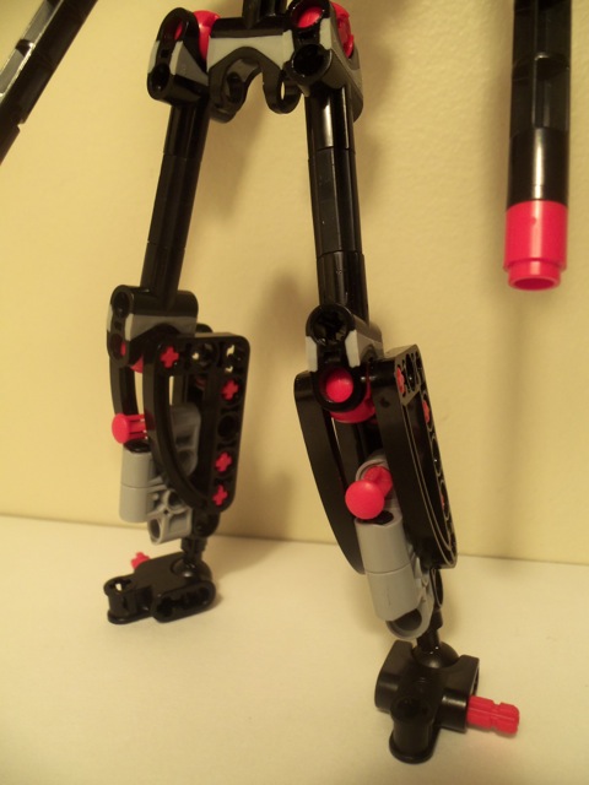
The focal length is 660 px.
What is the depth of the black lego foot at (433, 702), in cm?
12.2
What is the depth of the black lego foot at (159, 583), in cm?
15.9
